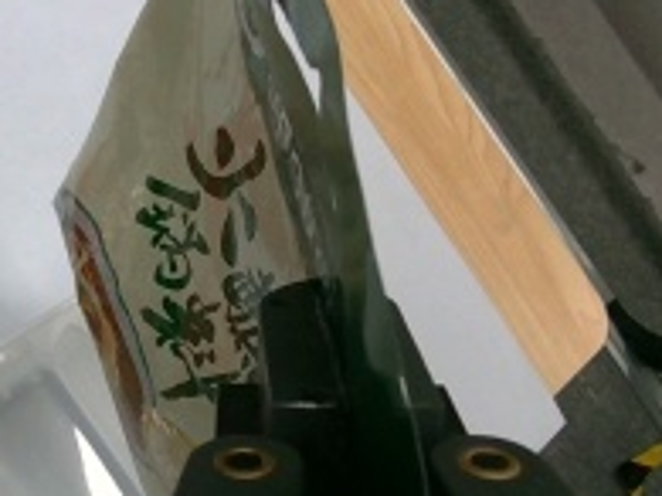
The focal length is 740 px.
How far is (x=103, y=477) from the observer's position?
0.950ft

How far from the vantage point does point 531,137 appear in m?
1.343

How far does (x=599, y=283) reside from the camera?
1.317 metres

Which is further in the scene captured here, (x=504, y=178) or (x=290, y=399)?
(x=504, y=178)

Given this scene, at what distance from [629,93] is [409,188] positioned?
123.2 cm

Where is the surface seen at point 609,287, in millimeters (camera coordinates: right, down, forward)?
(476, 70, 1324)

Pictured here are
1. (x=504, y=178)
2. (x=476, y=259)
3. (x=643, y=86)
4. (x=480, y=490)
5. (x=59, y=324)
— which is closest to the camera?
(x=480, y=490)

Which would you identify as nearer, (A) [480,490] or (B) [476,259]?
(A) [480,490]

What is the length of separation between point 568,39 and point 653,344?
58.9 cm

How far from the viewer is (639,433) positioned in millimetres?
1284

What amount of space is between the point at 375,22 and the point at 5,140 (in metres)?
0.238

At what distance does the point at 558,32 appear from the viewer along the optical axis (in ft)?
4.759

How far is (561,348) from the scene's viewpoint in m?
0.448

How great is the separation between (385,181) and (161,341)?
0.250 meters

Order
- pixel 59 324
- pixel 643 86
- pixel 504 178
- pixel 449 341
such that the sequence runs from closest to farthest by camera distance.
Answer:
pixel 59 324 → pixel 449 341 → pixel 504 178 → pixel 643 86

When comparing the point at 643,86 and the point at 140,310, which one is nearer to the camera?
the point at 140,310

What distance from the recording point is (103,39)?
350 mm

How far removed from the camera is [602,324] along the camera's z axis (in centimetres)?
46.8

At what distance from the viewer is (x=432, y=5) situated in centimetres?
133.6

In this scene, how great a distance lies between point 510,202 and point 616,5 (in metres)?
1.259

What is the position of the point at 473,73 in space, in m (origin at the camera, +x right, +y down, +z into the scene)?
(0.242, -0.301, 1.329)

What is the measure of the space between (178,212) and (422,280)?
260 mm

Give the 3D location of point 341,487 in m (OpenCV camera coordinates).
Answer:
(0.001, 0.026, 0.080)
